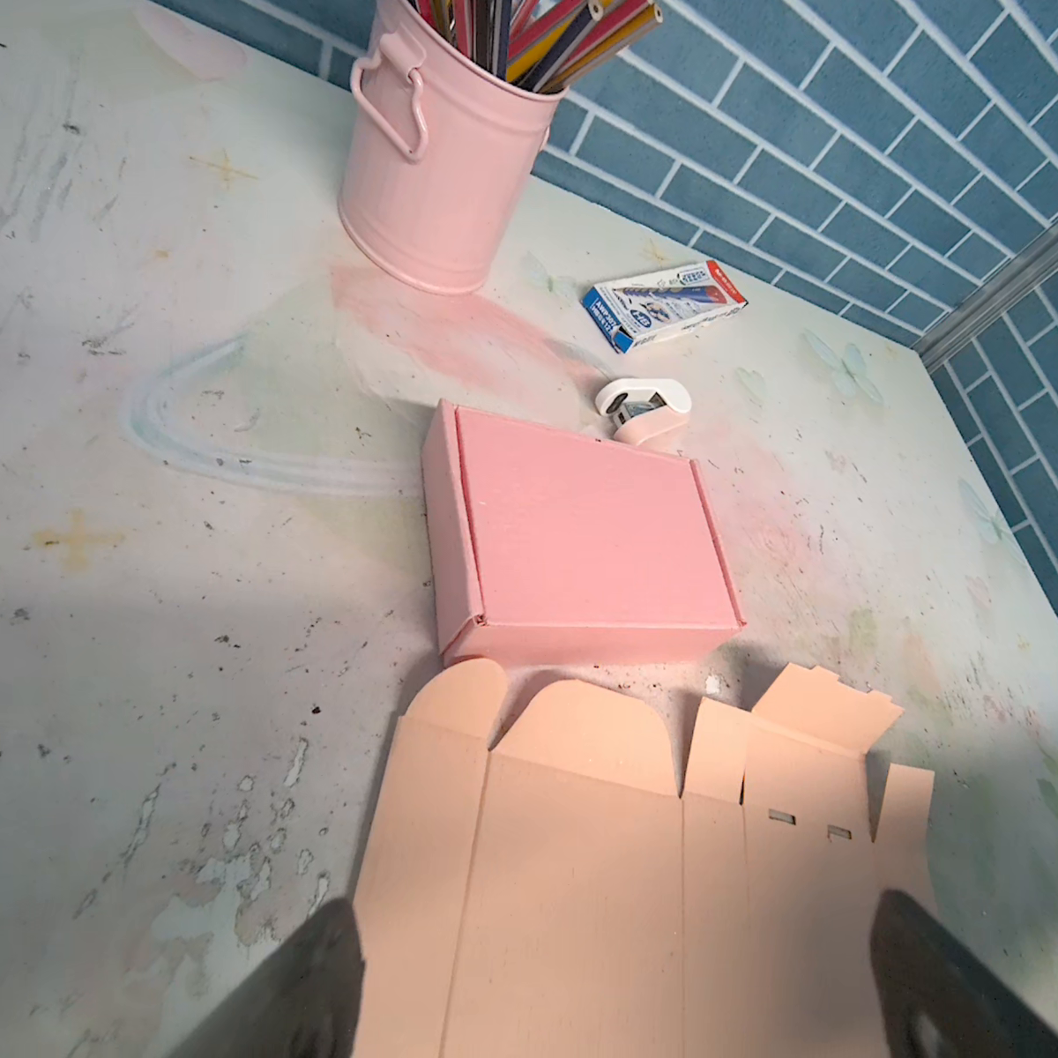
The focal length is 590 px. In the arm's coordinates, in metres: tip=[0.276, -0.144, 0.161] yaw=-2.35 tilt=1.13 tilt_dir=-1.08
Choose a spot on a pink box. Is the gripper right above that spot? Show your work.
Pink box: at (572, 526)
Where the gripper would land: (365, 962)
Error right in the image ≈ 0.049 m
Error up in the image ≈ 0.164 m
Image right, in the arm's axes = (cos(yaw), sin(yaw)) = (cos(-2.35), sin(-2.35)) = (-0.703, -0.711)
Image up, in the arm's axes = (-sin(yaw), cos(yaw)) = (0.711, -0.703)
Move = error right × image right + error up × image up = 0.049 × (-0.703, -0.711) + 0.164 × (0.711, -0.703) = (0.082, -0.150) m
Goal = tip + move = (0.276, -0.144) + (0.082, -0.150) = (0.358, -0.294) m
Length of the move = √(0.082² + (-0.150)²) = 0.171 m
Lined up (within 0.02 m)? 0.171 ≥ 0.02, so no
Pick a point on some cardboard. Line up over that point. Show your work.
Cardboard: at (584, 912)
Where the gripper would land: (365, 962)
Error right in the image ≈ 0.084 m
Error up in the image ≈ 0.017 m
Image right, in the arm's axes = (cos(yaw), sin(yaw)) = (cos(-2.35), sin(-2.35)) = (-0.703, -0.711)
Image up, in the arm's axes = (-sin(yaw), cos(yaw)) = (0.711, -0.703)
Move = error right × image right + error up × image up = 0.084 × (-0.703, -0.711) + 0.017 × (0.711, -0.703) = (-0.047, -0.072) m
Goal = tip + move = (0.276, -0.144) + (-0.047, -0.072) = (0.229, -0.216) m
Length of the move = √((-0.047)² + (-0.072)²) = 0.086 m
Lined up already (within 0.02 m)? 0.086 ≥ 0.02, so no
